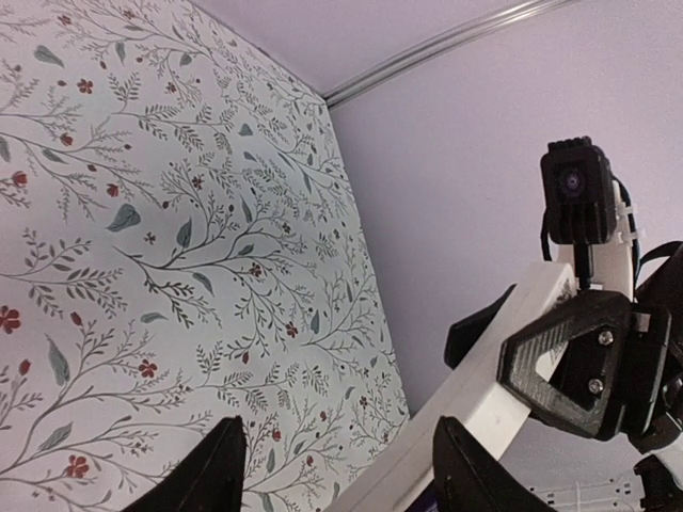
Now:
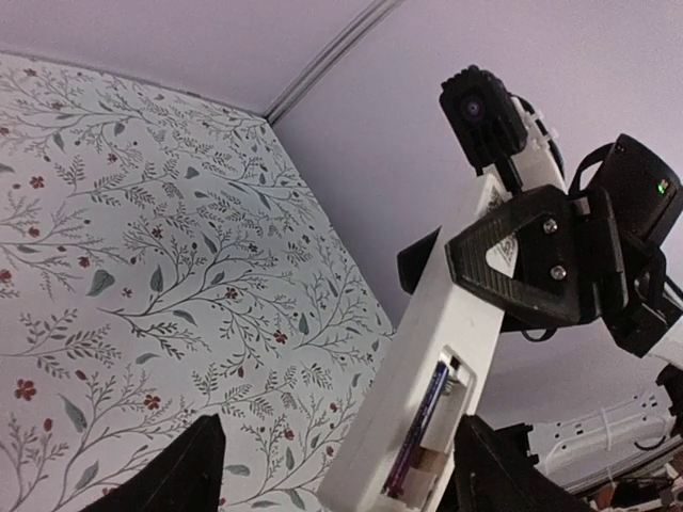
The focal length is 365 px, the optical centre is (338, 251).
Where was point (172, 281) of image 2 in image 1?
[200, 239]
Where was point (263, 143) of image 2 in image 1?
[318, 124]
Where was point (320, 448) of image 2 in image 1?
[302, 456]
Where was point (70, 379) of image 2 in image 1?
[63, 320]
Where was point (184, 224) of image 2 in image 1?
[226, 182]
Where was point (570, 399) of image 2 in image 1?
[537, 465]
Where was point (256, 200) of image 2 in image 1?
[300, 179]
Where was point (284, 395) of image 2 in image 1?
[281, 392]
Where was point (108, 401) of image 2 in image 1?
[99, 356]
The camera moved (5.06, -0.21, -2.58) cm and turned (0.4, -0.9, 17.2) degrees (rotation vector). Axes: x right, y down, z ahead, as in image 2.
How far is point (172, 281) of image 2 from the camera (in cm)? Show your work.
In image 1: (200, 239)
Lens distortion: too large to triangulate
Estimated depth ≈ 34.0 cm
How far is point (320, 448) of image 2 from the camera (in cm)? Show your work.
In image 1: (302, 456)
Lens distortion: too large to triangulate
Estimated depth ≈ 34.9 cm
